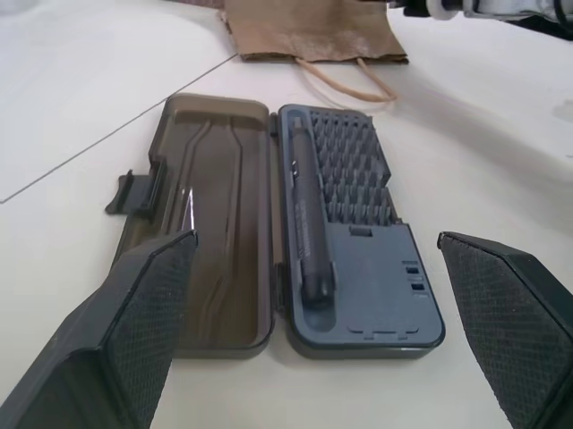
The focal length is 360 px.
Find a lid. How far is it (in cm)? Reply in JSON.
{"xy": [206, 185], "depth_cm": 23.2}
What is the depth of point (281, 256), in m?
0.191
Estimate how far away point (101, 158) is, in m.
0.240
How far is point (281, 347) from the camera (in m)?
0.172
